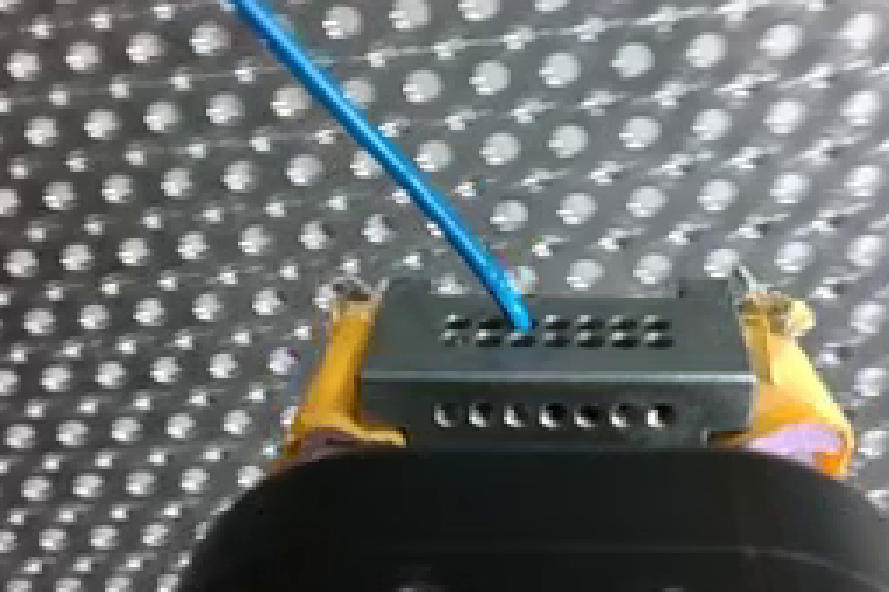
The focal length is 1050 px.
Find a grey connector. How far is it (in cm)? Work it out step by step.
Pixel: (551, 387)
Endpoints: (361, 366), (746, 362)
Apparent span = √((746 − 361)² + (366 − 362)²) = 385 px
True span ≈ 4.1 cm
Depth = focal length × true span ÷ apparent span = 1050 × 4.1 ÷ 385 = 11.2 cm
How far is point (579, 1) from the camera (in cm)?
30.7
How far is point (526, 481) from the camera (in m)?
0.086
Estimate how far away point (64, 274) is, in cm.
34.3
